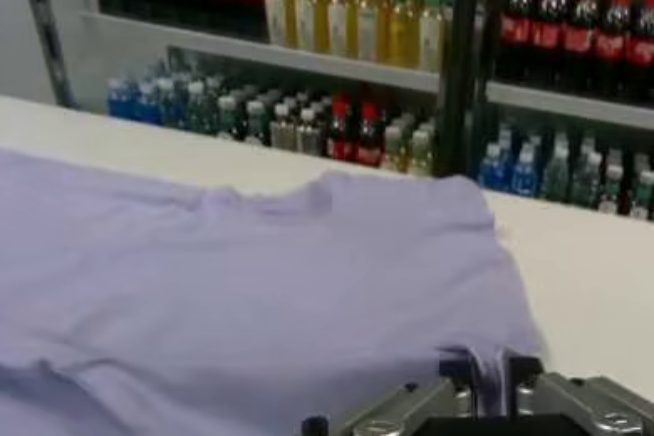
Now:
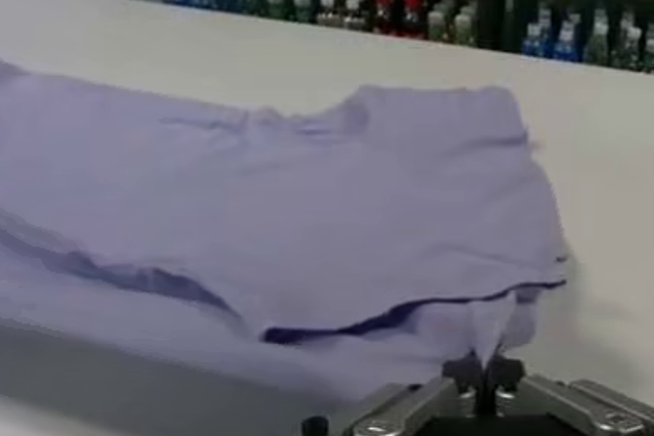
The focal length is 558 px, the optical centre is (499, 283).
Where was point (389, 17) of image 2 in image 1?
[345, 130]
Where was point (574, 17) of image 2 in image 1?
[534, 139]
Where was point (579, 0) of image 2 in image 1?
[540, 123]
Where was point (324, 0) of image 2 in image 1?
[279, 109]
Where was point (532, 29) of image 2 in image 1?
[492, 148]
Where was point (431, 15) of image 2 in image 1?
[389, 131]
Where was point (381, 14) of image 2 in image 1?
[337, 126]
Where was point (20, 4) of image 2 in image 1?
out of view
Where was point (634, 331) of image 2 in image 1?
out of view
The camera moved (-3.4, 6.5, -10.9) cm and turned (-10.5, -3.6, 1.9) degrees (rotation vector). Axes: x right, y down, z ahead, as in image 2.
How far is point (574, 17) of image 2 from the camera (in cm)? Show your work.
In image 1: (534, 139)
Lens distortion: small
Corrected for the turn = (534, 139) rotated by (10.5, 3.6, -1.9) degrees = (566, 20)
Disparity in x = 566 − 574 = -8 px, too small to triangulate
Estimated depth ≈ 145.4 cm
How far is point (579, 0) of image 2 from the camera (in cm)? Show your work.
In image 1: (540, 123)
Lens distortion: small
Corrected for the turn = (540, 123) rotated by (10.5, 3.6, -1.9) degrees = (572, 1)
Disparity in x = 572 − 579 = -7 px, too small to triangulate
Estimated depth ≈ 151.0 cm
